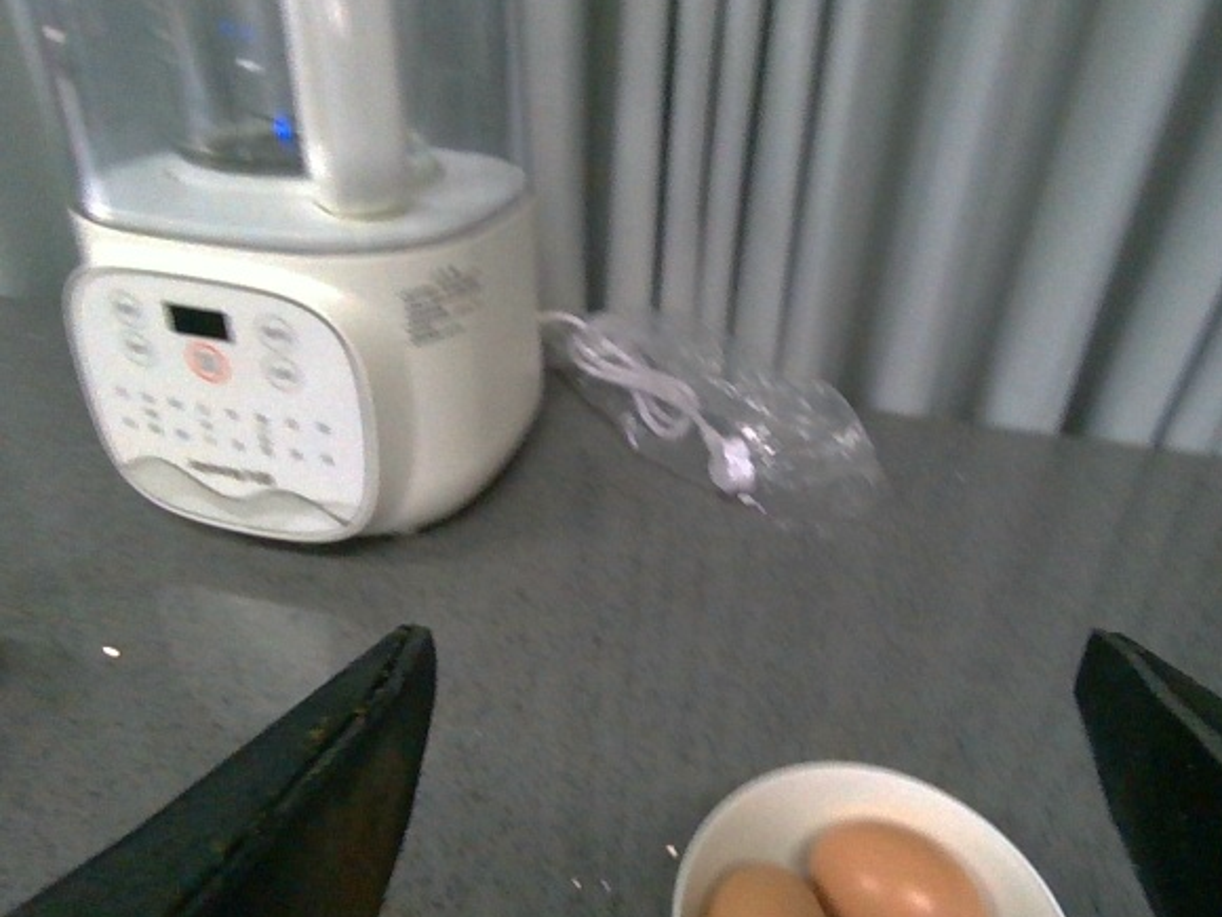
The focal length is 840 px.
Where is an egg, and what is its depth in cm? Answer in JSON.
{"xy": [896, 892], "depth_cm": 25.9}
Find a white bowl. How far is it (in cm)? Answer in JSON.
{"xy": [770, 823], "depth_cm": 28.1}
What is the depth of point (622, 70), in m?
0.549
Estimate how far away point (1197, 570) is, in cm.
49.5
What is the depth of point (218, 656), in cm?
37.9
